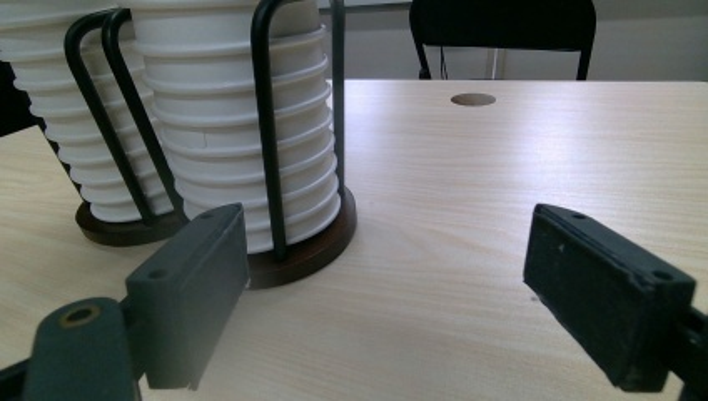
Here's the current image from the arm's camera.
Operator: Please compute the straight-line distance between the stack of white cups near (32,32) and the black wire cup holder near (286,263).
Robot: Around 16.3 cm.
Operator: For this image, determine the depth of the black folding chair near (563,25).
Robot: Around 78.0 cm.
